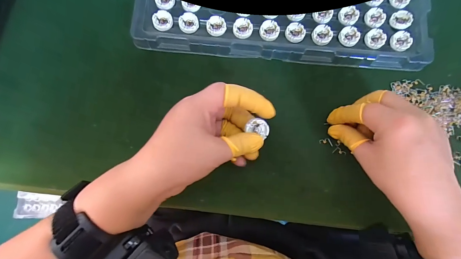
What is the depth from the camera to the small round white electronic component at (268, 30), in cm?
27.2
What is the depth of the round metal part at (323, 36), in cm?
27.3
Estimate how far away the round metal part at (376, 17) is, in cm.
27.8
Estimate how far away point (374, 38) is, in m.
0.273
